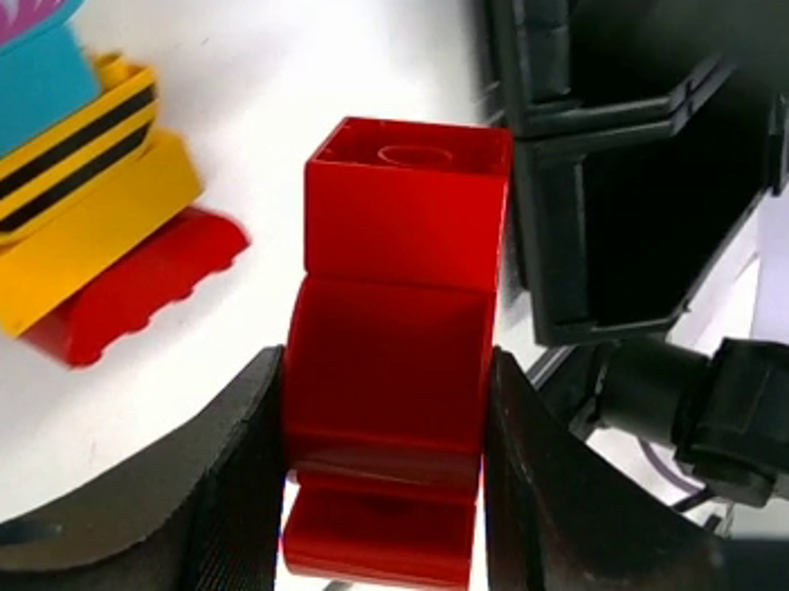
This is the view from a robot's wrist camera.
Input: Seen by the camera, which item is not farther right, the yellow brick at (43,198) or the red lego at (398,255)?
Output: The yellow brick
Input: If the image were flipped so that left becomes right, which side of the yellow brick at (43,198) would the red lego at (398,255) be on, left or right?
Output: Left
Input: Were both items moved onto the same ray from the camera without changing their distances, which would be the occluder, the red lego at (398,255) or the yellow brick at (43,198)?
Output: The red lego
